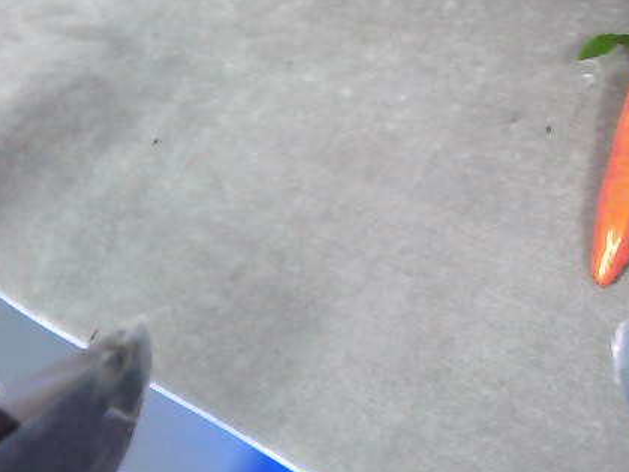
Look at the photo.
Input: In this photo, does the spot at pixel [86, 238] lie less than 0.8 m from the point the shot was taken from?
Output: yep
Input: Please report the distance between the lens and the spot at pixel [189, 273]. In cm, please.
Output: 47.1 cm
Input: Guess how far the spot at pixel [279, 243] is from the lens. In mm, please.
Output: 456 mm
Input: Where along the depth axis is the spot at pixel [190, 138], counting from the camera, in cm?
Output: 53.2 cm
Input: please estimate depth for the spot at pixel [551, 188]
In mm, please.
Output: 403 mm
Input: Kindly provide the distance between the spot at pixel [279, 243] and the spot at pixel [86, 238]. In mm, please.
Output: 155 mm
